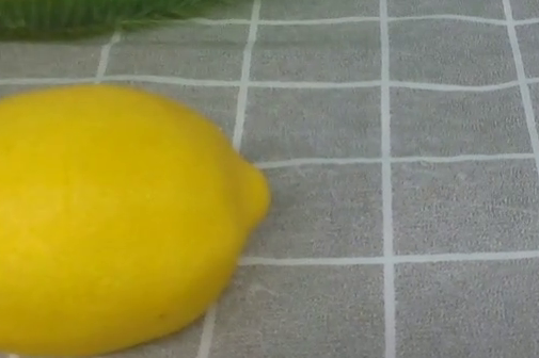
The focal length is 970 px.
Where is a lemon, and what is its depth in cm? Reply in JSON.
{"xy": [67, 215], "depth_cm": 21.2}
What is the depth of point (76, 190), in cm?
21.3
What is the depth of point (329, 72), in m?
0.331
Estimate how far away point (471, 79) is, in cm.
33.0
